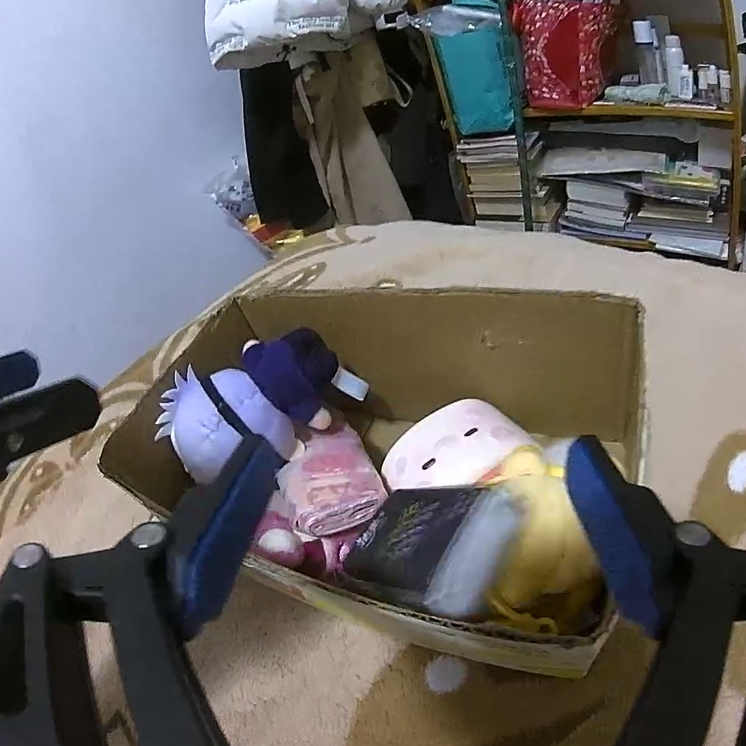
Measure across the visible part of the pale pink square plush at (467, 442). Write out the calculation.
True size ≈ 7.2 cm
Edge pixels: (384, 477), (515, 423)
Size in pixels = √((515 − 384)² + (477 − 423)²) = 142 px
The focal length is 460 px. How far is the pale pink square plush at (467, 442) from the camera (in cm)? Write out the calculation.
Distance from the camera = focal length × true size ÷ size in pixels = 460 × 7.2 ÷ 142 = 23.3 cm
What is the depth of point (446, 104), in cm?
102.8
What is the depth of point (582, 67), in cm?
82.2
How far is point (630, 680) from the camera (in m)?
0.146
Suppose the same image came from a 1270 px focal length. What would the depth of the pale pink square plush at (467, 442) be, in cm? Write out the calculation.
Distance from the camera = focal length × true size ÷ size in pixels = 1270 × 7.2 ÷ 142 = 64.4 cm
